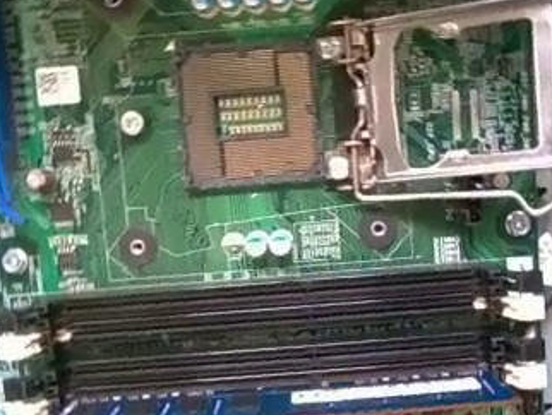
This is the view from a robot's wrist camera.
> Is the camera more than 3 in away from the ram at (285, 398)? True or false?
true
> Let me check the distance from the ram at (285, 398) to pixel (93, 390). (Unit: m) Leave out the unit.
0.06
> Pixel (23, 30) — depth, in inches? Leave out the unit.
8
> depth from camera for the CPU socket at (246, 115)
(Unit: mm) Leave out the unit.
208
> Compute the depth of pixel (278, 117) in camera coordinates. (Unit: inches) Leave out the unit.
8
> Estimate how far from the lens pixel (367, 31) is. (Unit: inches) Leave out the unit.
8
